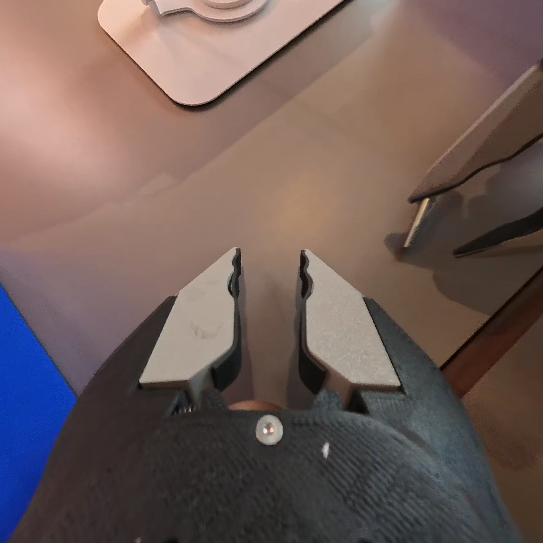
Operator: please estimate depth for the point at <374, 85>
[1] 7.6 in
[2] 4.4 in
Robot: [1] 7.6 in
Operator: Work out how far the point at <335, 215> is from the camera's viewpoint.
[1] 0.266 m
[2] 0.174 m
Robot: [2] 0.174 m
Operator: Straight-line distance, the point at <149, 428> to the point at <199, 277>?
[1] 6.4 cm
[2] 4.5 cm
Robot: [1] 6.4 cm
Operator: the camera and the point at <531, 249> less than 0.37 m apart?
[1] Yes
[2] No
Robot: [1] Yes
